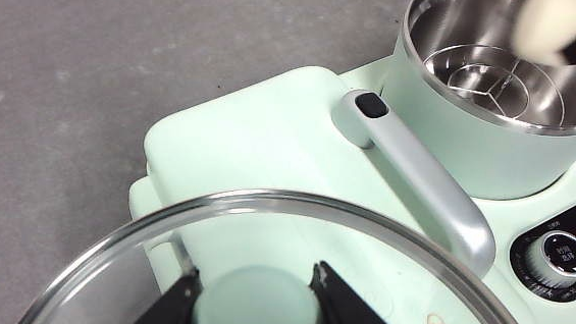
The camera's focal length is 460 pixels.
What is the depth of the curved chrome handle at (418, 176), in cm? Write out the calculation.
Real span ≈ 13.5 cm
Endpoints: (343, 96), (494, 258)
Apparent span = √((494 - 343)² + (258 - 96)²) = 221 px
Distance from the camera = focal length · real span / apparent span = 460 · 13.5 / 221 = 28.1 cm
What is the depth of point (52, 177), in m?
0.422
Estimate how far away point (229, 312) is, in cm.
9.7
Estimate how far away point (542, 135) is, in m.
0.277
